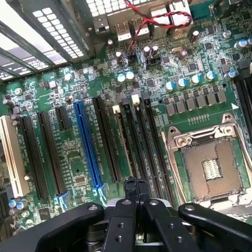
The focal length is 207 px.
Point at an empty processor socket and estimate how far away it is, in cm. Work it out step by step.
Location: (209, 168)
Opposite edges: (205, 142), (219, 198)
Apparent size = √((219 − 205)² + (198 − 142)²) = 58 px
True size ≈ 5.7 cm
Depth = focal length × true size ÷ apparent size = 207 × 5.7 ÷ 58 = 20.3 cm
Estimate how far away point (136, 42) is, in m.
0.214
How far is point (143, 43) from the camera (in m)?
0.215
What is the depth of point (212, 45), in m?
0.209
